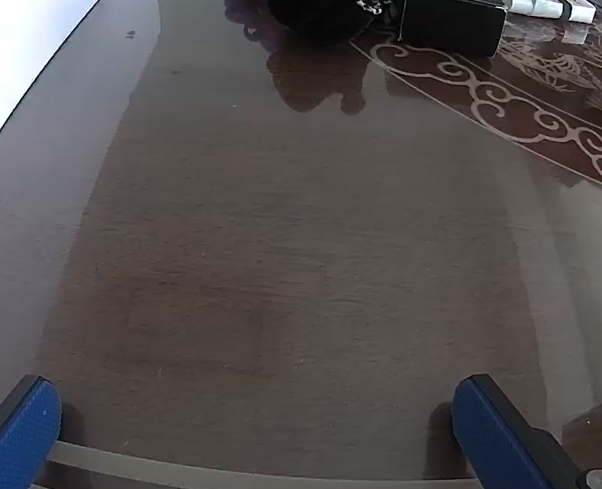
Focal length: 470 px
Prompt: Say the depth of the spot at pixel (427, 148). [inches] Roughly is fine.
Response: 7 inches

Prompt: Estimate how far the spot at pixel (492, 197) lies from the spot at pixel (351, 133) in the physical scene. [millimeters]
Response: 62 millimeters

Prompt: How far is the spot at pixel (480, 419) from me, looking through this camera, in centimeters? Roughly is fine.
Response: 10 centimeters

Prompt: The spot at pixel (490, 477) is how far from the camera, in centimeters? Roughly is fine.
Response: 9 centimeters

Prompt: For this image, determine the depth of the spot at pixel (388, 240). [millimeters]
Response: 154 millimeters

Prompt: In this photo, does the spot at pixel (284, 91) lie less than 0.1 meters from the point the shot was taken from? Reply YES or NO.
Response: NO

